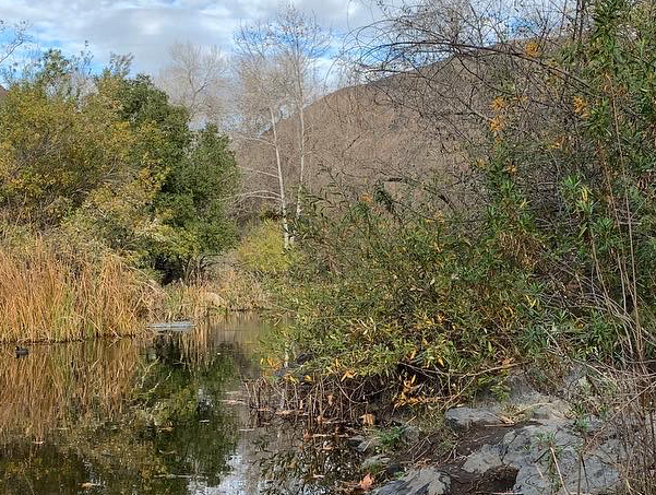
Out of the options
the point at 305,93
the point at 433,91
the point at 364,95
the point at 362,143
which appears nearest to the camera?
the point at 433,91

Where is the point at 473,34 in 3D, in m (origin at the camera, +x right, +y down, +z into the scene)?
(1.56, -2.29, 10.83)

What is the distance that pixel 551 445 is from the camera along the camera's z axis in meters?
5.13

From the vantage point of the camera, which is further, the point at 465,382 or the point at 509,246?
the point at 465,382

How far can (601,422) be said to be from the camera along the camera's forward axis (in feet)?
16.1

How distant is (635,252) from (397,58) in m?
5.97

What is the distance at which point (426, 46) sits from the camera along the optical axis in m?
10.5

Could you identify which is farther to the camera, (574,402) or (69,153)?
(69,153)

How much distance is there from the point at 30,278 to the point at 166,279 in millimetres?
7643

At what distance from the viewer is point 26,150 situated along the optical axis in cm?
1925

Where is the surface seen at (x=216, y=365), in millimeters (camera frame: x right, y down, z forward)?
(-1763, 1868, 15641)

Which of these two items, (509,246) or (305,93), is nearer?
(509,246)

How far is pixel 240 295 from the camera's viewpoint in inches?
985

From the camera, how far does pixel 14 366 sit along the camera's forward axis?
14764mm

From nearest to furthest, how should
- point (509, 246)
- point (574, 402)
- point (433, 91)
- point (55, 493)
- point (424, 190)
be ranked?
point (574, 402), point (509, 246), point (55, 493), point (424, 190), point (433, 91)

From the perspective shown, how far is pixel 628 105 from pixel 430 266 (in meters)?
3.62

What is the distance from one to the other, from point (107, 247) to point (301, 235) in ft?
31.9

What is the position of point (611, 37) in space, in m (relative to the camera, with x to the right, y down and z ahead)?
(1.45, -1.07, 5.14)

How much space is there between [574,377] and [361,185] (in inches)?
205

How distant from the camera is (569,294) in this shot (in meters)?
5.77

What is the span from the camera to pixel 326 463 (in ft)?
28.2

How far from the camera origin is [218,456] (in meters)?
9.17

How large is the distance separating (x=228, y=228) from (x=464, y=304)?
1934cm
